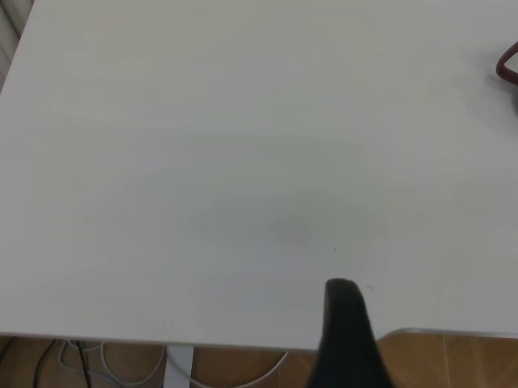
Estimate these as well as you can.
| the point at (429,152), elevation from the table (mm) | 0 |
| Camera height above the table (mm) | 464 |
